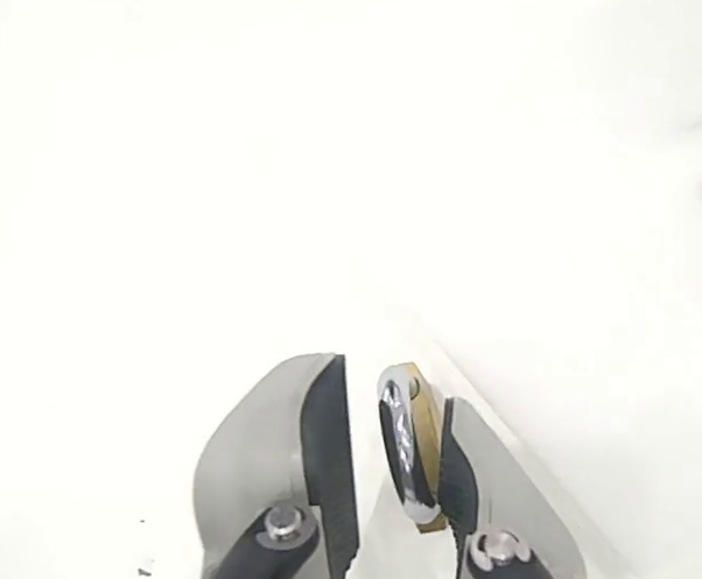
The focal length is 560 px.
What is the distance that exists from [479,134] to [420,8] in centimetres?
5.5

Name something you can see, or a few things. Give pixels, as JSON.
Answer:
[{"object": "lock", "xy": [407, 457]}]

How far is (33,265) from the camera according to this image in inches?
8.86

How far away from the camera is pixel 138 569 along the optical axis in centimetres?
17.9

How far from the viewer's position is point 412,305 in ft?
0.604

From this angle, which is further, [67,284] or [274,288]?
[67,284]

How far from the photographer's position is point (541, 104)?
0.195 m

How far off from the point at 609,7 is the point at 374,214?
10.5cm

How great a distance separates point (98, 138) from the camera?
0.235 m

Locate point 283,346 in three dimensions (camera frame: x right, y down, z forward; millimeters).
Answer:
(-23, 19, 191)

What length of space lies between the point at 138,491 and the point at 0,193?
13.4cm

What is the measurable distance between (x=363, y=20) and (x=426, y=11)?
2.3 cm

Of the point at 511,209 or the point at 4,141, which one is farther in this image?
the point at 4,141

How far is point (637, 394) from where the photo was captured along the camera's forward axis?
159 mm

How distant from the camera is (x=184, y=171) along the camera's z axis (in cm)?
22.1

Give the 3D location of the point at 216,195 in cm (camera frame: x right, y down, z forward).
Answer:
(-4.8, -3.3, 21.4)

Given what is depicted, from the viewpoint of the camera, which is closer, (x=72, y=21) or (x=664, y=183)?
(x=664, y=183)

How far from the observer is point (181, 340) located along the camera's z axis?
20.0 centimetres
